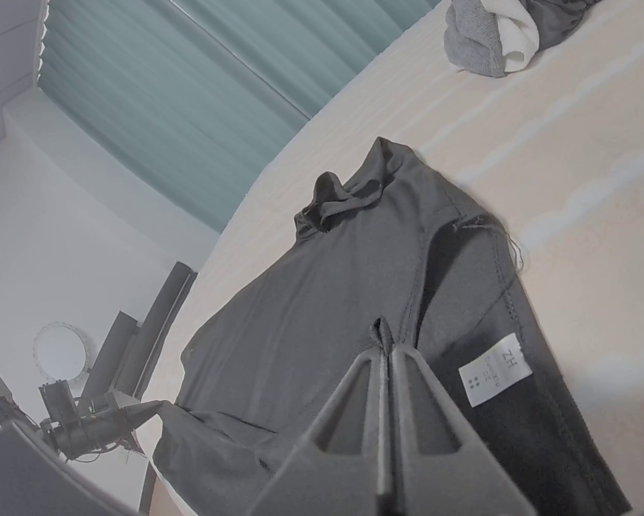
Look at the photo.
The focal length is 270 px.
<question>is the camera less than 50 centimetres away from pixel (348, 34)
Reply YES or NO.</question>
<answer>NO</answer>
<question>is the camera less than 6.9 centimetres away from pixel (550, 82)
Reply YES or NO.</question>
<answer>NO</answer>
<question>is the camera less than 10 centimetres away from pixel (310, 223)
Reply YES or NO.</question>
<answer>NO</answer>
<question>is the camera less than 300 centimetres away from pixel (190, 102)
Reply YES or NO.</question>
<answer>YES</answer>
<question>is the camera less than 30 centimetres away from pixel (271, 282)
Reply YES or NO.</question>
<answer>NO</answer>
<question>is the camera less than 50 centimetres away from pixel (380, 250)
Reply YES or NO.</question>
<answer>YES</answer>
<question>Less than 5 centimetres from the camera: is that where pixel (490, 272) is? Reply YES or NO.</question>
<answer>NO</answer>
